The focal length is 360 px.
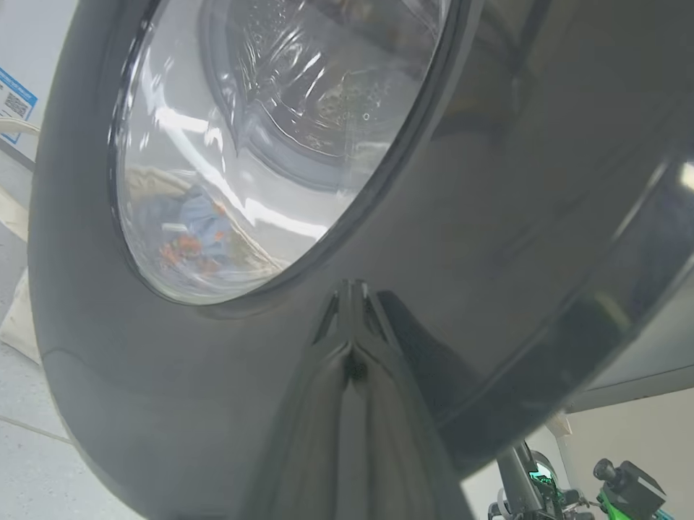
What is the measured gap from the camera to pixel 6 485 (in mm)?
418

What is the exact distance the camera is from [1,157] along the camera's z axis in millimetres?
518

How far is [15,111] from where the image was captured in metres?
0.467

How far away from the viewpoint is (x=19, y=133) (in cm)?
48.7

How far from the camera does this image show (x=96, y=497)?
1.581 ft
